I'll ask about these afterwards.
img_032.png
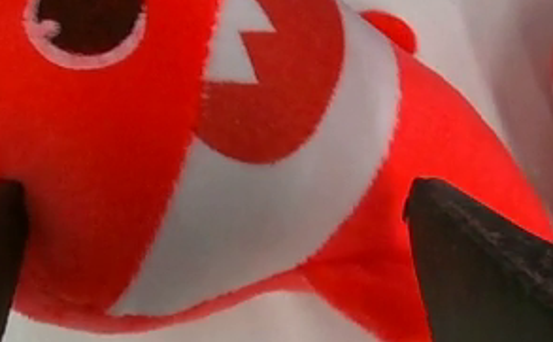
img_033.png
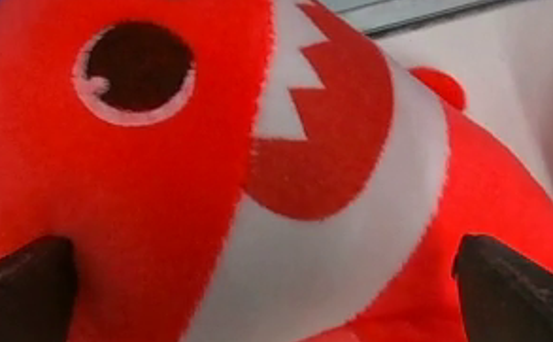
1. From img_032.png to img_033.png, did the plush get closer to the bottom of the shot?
yes
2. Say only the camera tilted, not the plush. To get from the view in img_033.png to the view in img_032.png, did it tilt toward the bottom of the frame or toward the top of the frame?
toward the bottom of the frame
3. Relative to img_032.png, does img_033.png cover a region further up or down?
up
